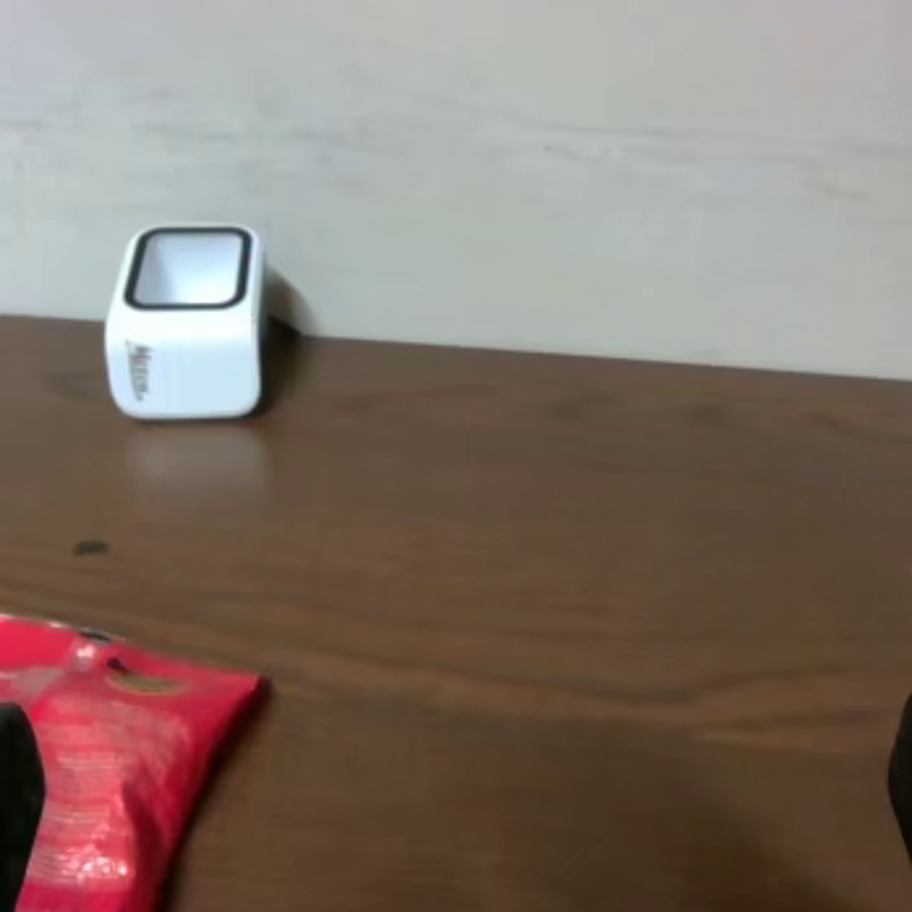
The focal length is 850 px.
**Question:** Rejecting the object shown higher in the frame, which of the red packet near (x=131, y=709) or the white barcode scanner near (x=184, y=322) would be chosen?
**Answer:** The red packet.

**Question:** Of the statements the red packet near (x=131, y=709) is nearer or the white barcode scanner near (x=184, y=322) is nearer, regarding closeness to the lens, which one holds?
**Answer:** The red packet is nearer.

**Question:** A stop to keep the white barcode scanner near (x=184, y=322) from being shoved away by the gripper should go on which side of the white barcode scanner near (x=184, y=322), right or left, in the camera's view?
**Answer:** Left.

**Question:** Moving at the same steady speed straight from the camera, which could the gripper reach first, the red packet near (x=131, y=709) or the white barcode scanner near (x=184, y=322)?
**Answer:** The red packet.

